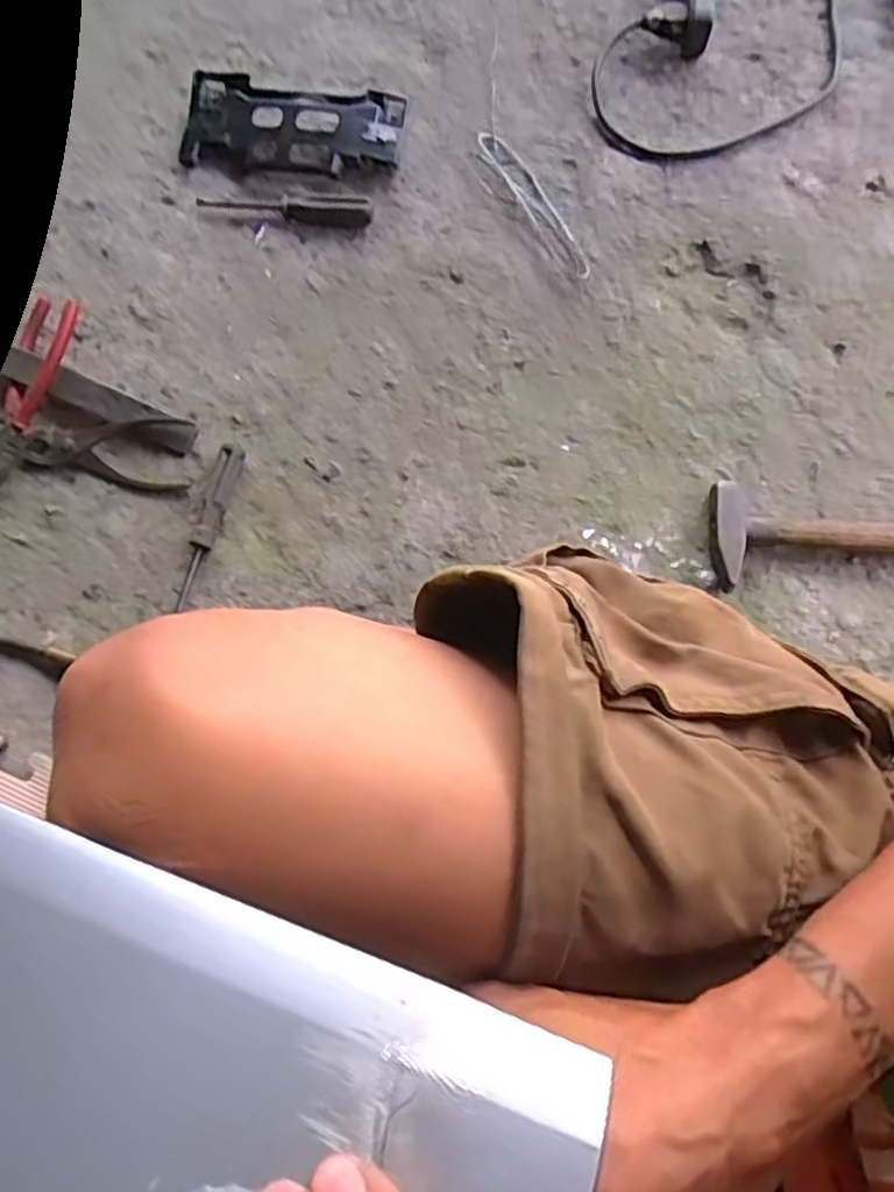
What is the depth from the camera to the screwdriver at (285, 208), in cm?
72.9
